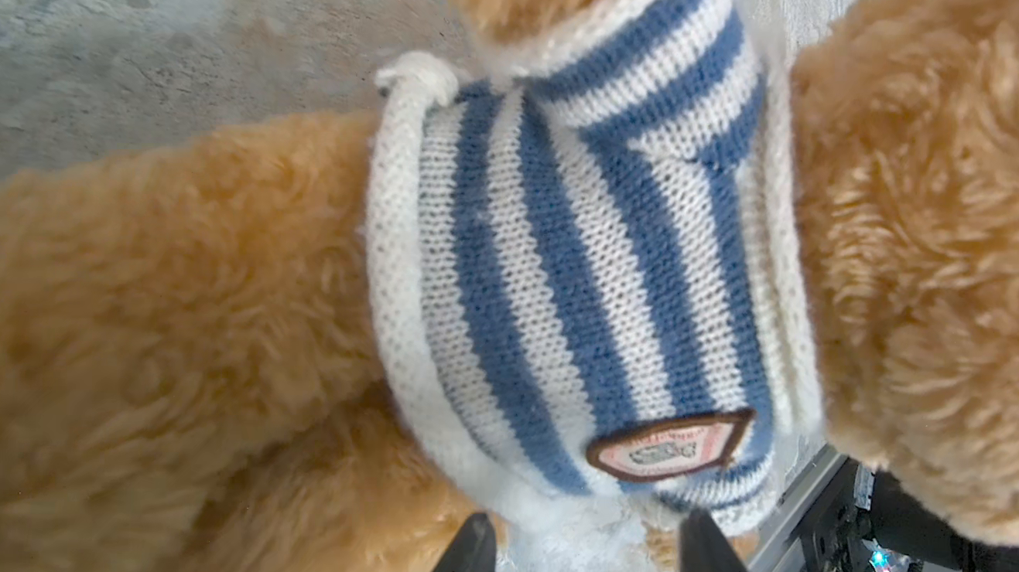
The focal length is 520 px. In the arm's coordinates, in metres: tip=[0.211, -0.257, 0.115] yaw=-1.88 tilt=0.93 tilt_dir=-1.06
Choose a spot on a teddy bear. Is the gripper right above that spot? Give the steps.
Teddy bear: at (980, 235)
Spot straight below the gripper: (506, 508)
Gap right in the picture ≈ 0.039 m
Gap up in the picture ≈ 0.049 m
Picture right, in the arm's axes = (cos(yaw), sin(yaw)) = (cos(-1.88), sin(-1.88)) = (-0.304, -0.953)
Picture up, in the arm's axes = (-sin(yaw), cos(yaw)) = (0.953, -0.304)
Move = gap right · picture right + gap up · picture up = 0.039 · (-0.304, -0.953) + 0.049 · (0.953, -0.304) = (0.035, -0.052) m
Target = tip + move = (0.211, -0.257) + (0.035, -0.052) = (0.246, -0.309) m
Length of the move = √(0.035² + (-0.052)²) = 0.063 m
Lined up (within 0.02 m)? 0.063 ≥ 0.02, so no
